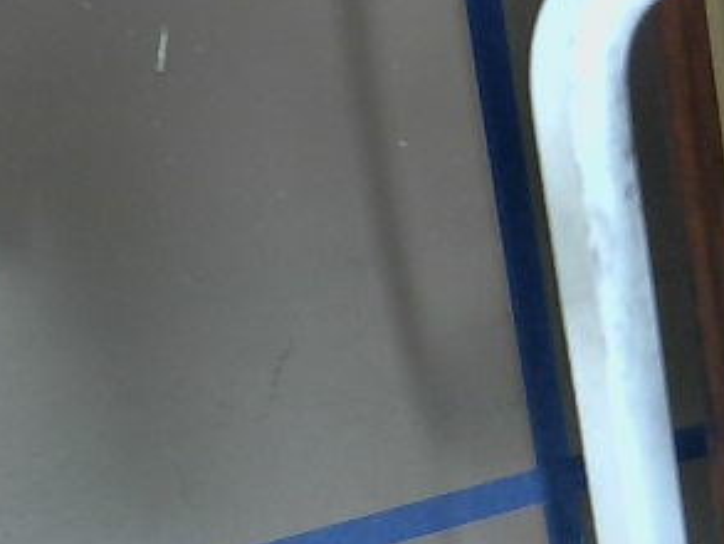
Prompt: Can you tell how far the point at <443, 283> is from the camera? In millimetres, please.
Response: Roughly 302mm.

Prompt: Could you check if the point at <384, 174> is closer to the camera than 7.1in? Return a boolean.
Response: false

